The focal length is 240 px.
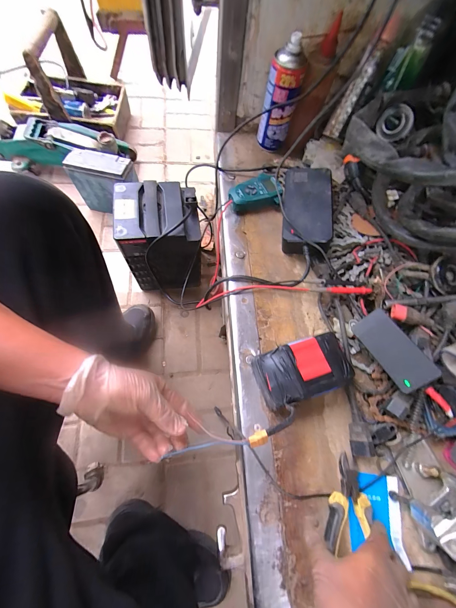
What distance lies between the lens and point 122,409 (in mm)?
259

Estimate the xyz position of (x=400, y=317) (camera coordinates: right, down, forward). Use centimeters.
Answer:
(27.2, 2.2, 38.6)

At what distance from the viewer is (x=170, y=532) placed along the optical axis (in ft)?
1.476

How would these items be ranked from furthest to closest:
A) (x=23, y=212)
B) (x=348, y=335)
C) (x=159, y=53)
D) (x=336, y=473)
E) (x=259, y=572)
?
(x=159, y=53) → (x=348, y=335) → (x=336, y=473) → (x=259, y=572) → (x=23, y=212)

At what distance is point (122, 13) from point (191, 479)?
1.107 m

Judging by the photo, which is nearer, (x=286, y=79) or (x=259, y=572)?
(x=259, y=572)

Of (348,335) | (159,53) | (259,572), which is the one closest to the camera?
(259,572)

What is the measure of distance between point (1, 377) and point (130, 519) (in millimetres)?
429

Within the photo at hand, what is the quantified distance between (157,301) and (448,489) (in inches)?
26.98

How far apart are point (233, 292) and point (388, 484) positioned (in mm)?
355

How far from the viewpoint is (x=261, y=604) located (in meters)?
0.285

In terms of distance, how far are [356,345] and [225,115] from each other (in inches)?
22.53

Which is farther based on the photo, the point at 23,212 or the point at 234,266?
the point at 234,266

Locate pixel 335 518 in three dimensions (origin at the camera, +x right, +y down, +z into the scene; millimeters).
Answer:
(132, 263, 300)

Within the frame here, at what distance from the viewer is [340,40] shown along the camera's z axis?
450 millimetres

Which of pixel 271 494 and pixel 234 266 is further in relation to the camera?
pixel 234 266

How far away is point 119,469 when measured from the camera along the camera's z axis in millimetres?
567

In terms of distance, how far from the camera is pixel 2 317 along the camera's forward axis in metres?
0.244

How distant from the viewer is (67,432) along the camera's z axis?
587 millimetres

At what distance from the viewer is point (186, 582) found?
0.386 m

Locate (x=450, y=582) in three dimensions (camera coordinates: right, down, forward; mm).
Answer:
(278, 348, 305)

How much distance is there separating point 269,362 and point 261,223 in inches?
10.88

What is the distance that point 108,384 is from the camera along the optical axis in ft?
0.851
